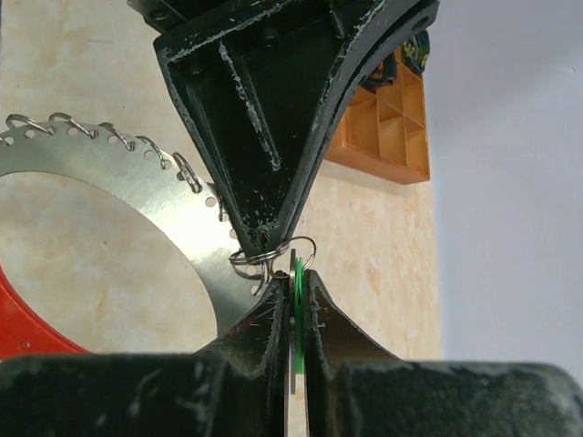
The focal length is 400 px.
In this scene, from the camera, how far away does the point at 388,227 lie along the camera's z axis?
0.620 meters

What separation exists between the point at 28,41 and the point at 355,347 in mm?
298

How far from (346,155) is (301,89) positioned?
35.3 cm

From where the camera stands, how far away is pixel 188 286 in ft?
1.098

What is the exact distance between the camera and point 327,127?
15.1 centimetres

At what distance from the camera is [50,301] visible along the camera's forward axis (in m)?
0.257

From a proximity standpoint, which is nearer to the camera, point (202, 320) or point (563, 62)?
point (202, 320)

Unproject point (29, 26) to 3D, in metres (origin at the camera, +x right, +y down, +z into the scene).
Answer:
(-0.172, -0.126, 0.265)

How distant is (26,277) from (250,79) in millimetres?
201

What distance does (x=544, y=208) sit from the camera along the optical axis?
0.661 meters

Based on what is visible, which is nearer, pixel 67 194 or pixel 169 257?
pixel 67 194

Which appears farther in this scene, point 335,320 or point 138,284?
point 138,284

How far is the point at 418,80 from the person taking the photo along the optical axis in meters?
0.652

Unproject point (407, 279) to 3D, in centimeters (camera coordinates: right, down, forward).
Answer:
(19.6, 10.2, 65.5)

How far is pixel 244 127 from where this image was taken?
148 millimetres

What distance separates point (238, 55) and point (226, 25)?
0.013 m

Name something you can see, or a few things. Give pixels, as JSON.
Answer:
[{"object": "large flat silvery metal keyring", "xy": [104, 167]}, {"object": "small green-headed key", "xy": [298, 314]}]

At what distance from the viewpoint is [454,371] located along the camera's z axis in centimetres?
3.2
